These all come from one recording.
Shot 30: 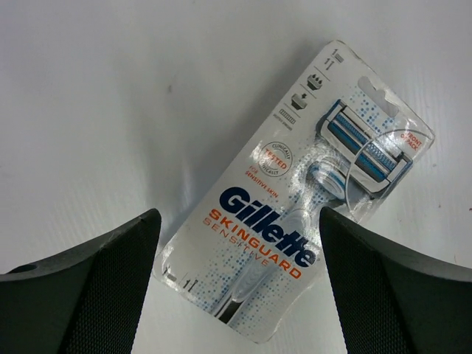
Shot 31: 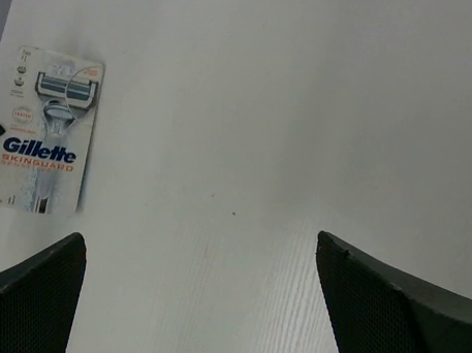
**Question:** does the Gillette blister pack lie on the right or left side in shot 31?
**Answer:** left

